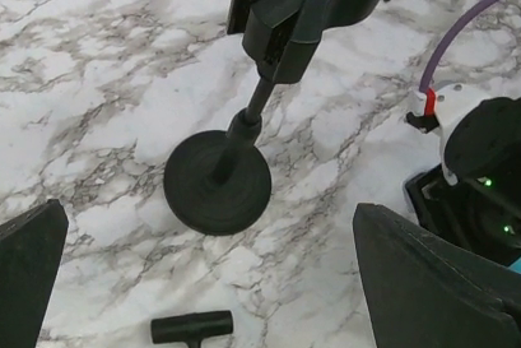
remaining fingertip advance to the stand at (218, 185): 8.4 inches
